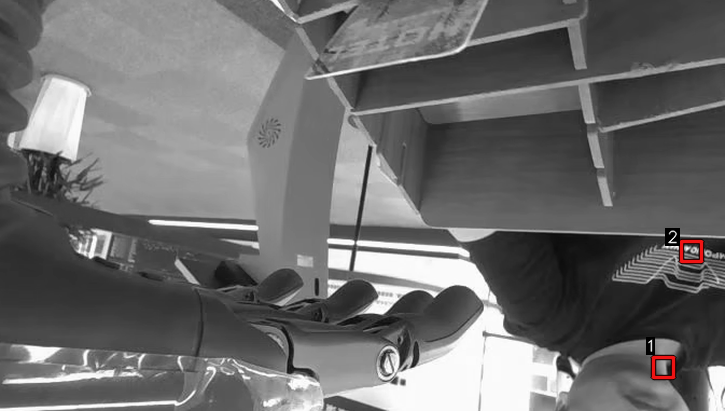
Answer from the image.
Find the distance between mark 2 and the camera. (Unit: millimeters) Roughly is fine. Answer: 761 mm or so.
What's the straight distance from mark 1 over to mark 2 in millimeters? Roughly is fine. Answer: Somewhere around 188 mm.
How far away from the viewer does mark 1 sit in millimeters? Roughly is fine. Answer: Its depth is about 761 mm.
